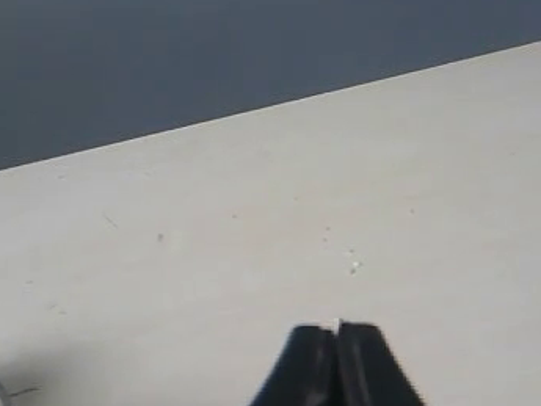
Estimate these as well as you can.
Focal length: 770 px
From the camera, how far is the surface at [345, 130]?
approximately 636 millimeters
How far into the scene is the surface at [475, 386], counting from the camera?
approximately 369 millimeters
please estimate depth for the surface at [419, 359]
approximately 394 millimeters
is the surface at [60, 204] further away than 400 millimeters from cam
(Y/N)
Y
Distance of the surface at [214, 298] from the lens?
approximately 479 millimeters
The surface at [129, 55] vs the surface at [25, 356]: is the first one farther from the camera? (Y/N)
Y
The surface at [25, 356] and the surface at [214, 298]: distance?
approximately 113 millimeters
